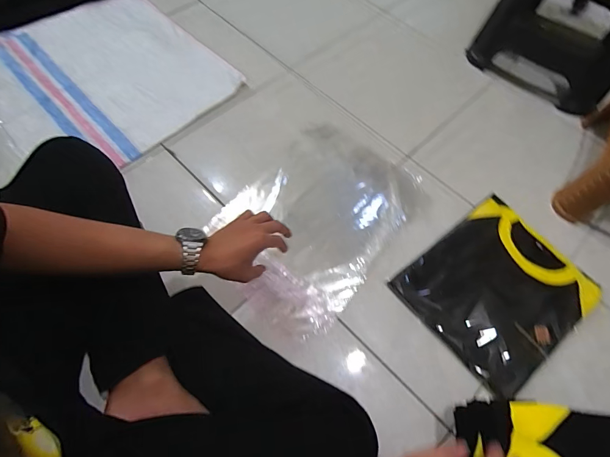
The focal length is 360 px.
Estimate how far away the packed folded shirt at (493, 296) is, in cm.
68.5
